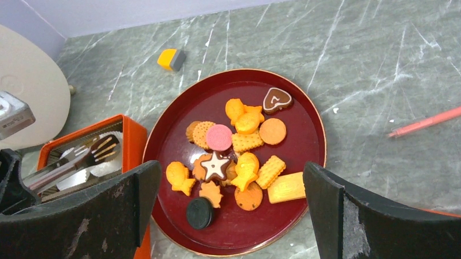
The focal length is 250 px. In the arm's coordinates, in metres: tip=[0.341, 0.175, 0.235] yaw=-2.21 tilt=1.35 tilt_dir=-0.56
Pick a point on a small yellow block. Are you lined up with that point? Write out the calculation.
Small yellow block: pixel (286, 188)
Spot straight below the gripper: (293, 218)
Offset right in the image ~ -0.004 m
Offset up in the image ~ 0.038 m
Image right, in the arm's axes = (cos(yaw), sin(yaw)) = (cos(-2.21), sin(-2.21)) = (-0.597, -0.803)
Image up, in the arm's axes = (-sin(yaw), cos(yaw)) = (0.803, -0.597)
Move = offset right * image right + offset up * image up = -0.004 * (-0.597, -0.803) + 0.038 * (0.803, -0.597) = (0.033, -0.019) m
Goal = tip + move = (0.341, 0.175) + (0.033, -0.019) = (0.374, 0.156) m
Distance to move = sqrt(0.033**2 + (-0.019)**2) = 0.038 m
Lined up (within 0.02 m)? 0.038 >= 0.02, so no
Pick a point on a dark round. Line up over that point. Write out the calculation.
Dark round: pixel (198, 209)
Spot straight below the gripper: (293, 218)
Offset right in the image ~ -0.131 m
Offset up in the image ~ 0.016 m
Image right, in the arm's axes = (cos(yaw), sin(yaw)) = (cos(-2.21), sin(-2.21)) = (-0.597, -0.803)
Image up, in the arm's axes = (-sin(yaw), cos(yaw)) = (0.803, -0.597)
Move = offset right * image right + offset up * image up = -0.131 * (-0.597, -0.803) + 0.016 * (0.803, -0.597) = (0.091, 0.096) m
Goal = tip + move = (0.341, 0.175) + (0.091, 0.096) = (0.432, 0.271) m
Distance to move = sqrt(0.091**2 + 0.096**2) = 0.132 m
Already lined up (within 0.02 m)? 0.132 >= 0.02, so no
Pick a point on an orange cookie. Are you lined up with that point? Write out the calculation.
Orange cookie: pixel (273, 127)
Spot straight below the gripper: (293, 218)
Offset right in the image ~ -0.017 m
Offset up in the image ~ 0.133 m
Image right, in the arm's axes = (cos(yaw), sin(yaw)) = (cos(-2.21), sin(-2.21)) = (-0.597, -0.803)
Image up, in the arm's axes = (-sin(yaw), cos(yaw)) = (0.803, -0.597)
Move = offset right * image right + offset up * image up = -0.017 * (-0.597, -0.803) + 0.133 * (0.803, -0.597) = (0.117, -0.066) m
Goal = tip + move = (0.341, 0.175) + (0.117, -0.066) = (0.458, 0.109) m
Distance to move = sqrt(0.117**2 + (-0.066)**2) = 0.134 m
Lined up (within 0.02 m)? 0.134 >= 0.02, so no
